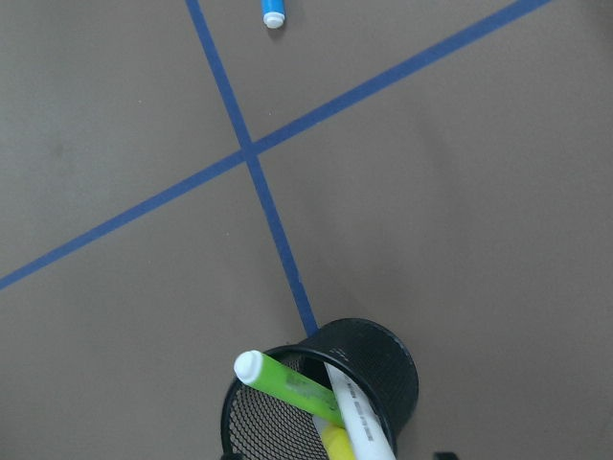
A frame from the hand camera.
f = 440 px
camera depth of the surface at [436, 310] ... 0.27 meters.
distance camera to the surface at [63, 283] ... 0.38 meters.
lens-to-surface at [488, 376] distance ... 0.26 meters.
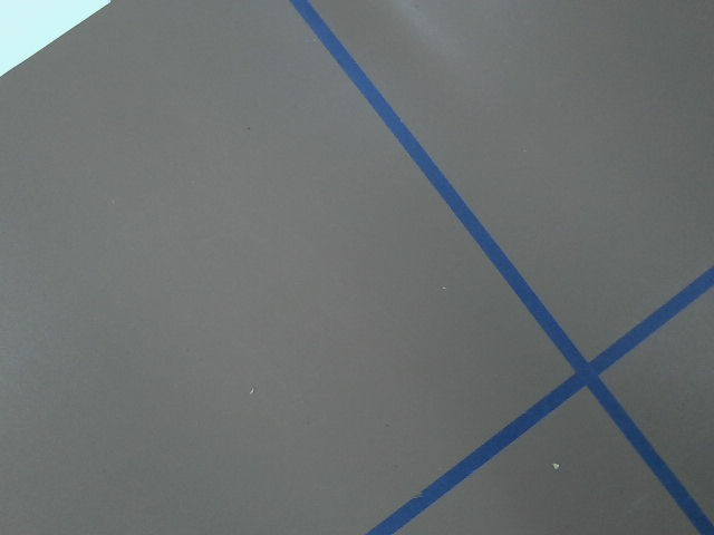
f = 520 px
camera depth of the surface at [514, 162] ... 0.36 meters.
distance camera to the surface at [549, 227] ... 0.35 meters.
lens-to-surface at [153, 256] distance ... 0.35 meters.
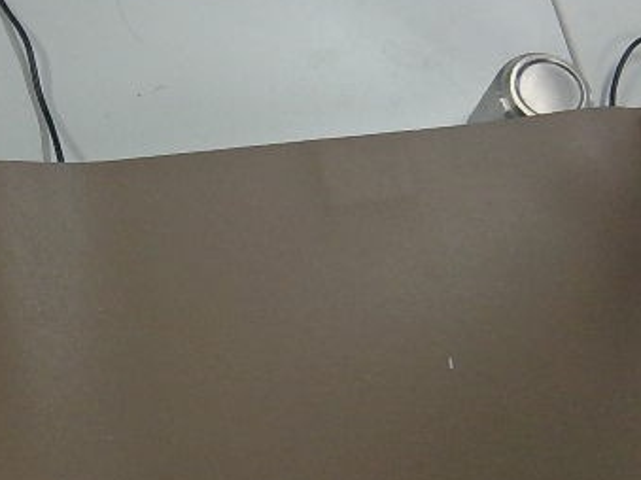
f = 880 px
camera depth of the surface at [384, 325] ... 0.37 meters.
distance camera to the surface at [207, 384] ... 0.35 meters.
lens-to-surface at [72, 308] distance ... 0.35 meters.
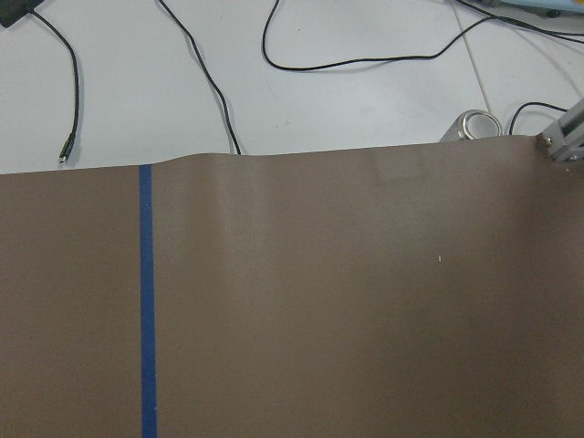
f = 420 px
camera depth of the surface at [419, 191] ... 0.38 meters.
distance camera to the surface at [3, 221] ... 0.33 meters.
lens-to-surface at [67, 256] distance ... 0.33 meters.
